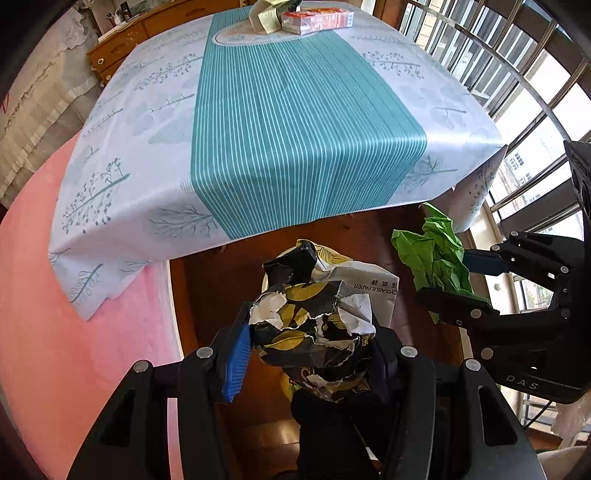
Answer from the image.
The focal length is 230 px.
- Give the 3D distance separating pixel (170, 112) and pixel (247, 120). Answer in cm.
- 10.2 cm
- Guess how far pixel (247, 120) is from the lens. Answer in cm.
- 17.7 cm
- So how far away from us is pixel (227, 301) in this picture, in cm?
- 75.3 cm
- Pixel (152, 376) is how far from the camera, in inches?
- 2.4 in
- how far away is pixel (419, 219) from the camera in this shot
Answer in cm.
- 86.7 cm
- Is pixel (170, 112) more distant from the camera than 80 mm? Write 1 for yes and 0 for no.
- 1
